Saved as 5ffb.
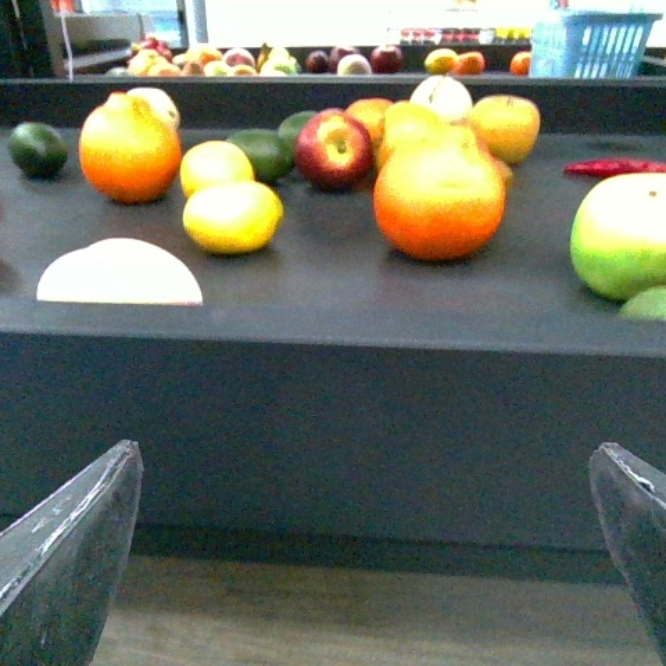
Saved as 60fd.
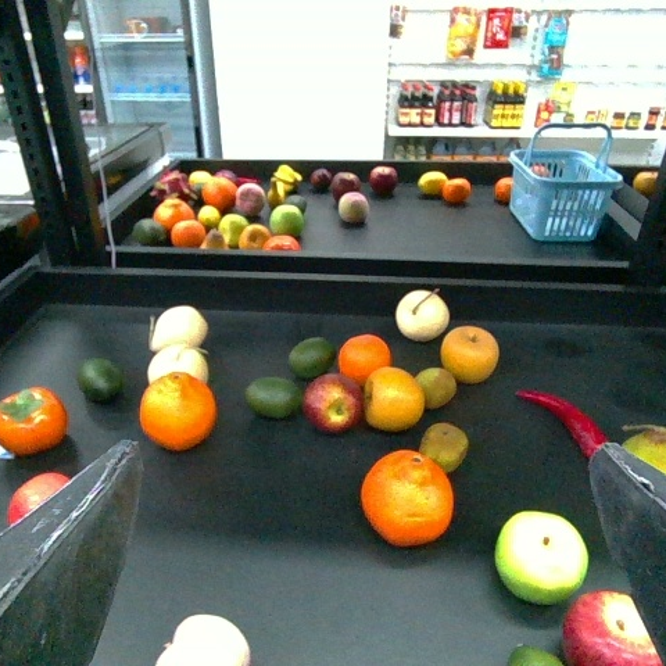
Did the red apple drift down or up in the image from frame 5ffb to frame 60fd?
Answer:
Down
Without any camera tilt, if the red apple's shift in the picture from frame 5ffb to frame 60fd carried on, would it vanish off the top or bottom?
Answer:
Bottom
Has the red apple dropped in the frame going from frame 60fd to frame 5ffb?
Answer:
No
